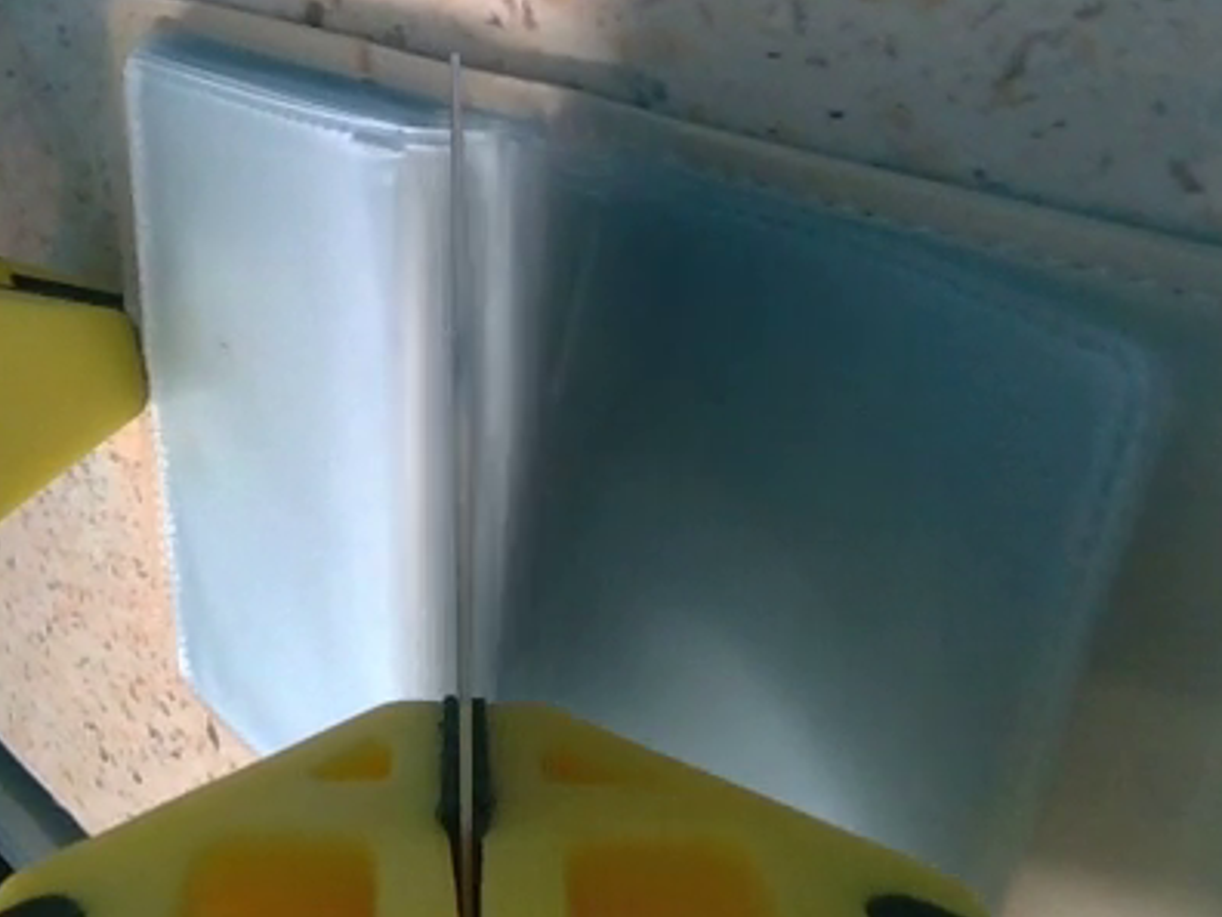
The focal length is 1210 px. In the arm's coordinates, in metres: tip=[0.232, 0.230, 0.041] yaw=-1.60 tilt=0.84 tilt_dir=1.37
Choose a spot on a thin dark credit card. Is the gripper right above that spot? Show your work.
Thin dark credit card: pixel (458, 368)
Spot straight below the gripper: (700, 623)
Offset right in the picture ≈ -0.030 m
Offset up in the picture ≈ 0.018 m
Picture right, in the arm's axes = (cos(yaw), sin(yaw)) = (cos(-1.60), sin(-1.60)) = (-0.029, -1.000)
Picture up, in the arm's axes = (-sin(yaw), cos(yaw)) = (1.000, -0.029)
Move = offset right × picture right + offset up × picture up = -0.030 × (-0.029, -1.000) + 0.018 × (1.000, -0.029) = (0.019, 0.029) m
New position = tip + move = (0.232, 0.230) + (0.019, 0.029) = (0.251, 0.259) m
Distance to move = √(0.019² + 0.029²) = 0.035 m
Lined up (within 0.02 m)? 0.035 ≥ 0.02, so no
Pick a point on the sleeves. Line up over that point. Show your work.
Sleeves: pixel (294, 368)
Spot straight below the gripper: (700, 623)
Offset right in the picture ≈ -0.053 m
Offset up in the picture ≈ 0.012 m
Picture right, in the arm's axes = (cos(yaw), sin(yaw)) = (cos(-1.60), sin(-1.60)) = (-0.029, -1.000)
Picture up, in the arm's axes = (-sin(yaw), cos(yaw)) = (1.000, -0.029)
Move = offset right × picture right + offset up × picture up = -0.053 × (-0.029, -1.000) + 0.012 × (1.000, -0.029) = (0.014, 0.053) m
New position = tip + move = (0.232, 0.230) + (0.014, 0.053) = (0.246, 0.283) m
Distance to move = √(0.014² + 0.053²) = 0.055 m
Lined up before the move (within 0.02 m)? 0.055 ≥ 0.02, so no
